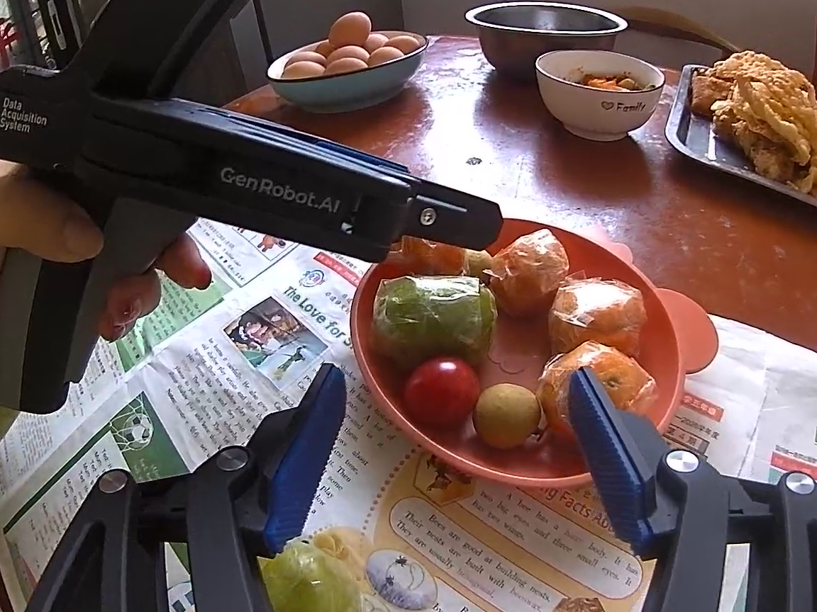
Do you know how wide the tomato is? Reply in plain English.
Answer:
The tomato: about 3.1cm.
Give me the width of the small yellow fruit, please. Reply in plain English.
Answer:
2.5cm wide.
